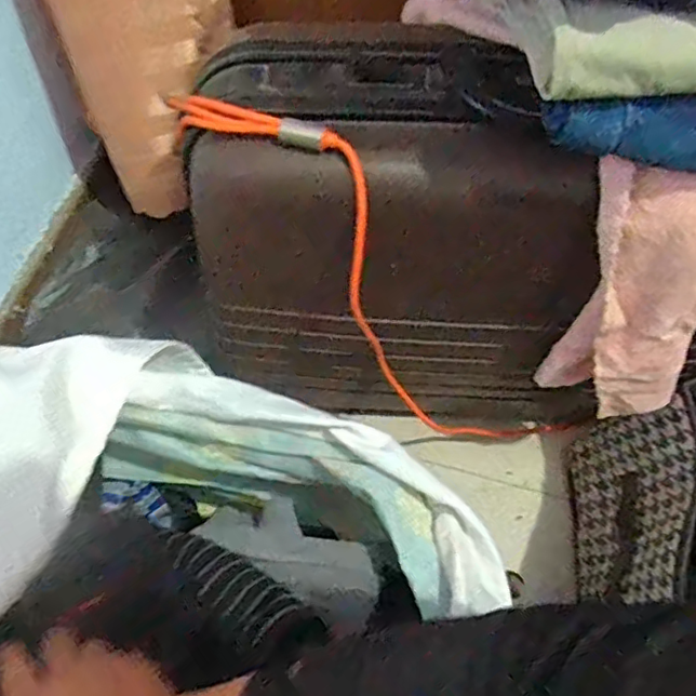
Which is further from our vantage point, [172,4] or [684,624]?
[172,4]

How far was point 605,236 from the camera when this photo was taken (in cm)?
45.8

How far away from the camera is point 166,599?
0.45 m

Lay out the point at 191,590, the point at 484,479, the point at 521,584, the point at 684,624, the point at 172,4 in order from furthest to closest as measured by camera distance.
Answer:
1. the point at 484,479
2. the point at 521,584
3. the point at 172,4
4. the point at 684,624
5. the point at 191,590

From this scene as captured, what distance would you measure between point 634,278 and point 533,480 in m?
0.35

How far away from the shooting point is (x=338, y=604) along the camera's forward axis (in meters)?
0.47

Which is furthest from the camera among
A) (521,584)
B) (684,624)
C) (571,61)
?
(521,584)

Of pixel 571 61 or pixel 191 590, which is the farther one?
pixel 191 590

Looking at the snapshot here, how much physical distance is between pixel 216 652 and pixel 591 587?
16.69 inches

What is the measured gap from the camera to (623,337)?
52.5 centimetres

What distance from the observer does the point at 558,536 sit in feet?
2.40

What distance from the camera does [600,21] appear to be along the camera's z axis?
0.35m

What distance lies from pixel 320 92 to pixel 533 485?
1.694ft

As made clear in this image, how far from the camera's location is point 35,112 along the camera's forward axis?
2.398ft

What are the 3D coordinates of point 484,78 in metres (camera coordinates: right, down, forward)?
(0.092, -0.182, 0.448)

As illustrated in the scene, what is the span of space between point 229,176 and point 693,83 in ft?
1.01

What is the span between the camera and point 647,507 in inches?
24.84

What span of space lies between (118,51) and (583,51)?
0.49 metres

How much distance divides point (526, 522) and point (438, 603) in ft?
1.11

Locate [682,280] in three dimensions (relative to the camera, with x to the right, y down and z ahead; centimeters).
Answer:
(24.2, -4.8, 48.2)

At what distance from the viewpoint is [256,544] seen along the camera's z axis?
51.4 centimetres

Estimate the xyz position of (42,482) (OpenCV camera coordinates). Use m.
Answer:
(-0.210, 0.092, 0.419)

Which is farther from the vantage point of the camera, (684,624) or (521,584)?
(521,584)
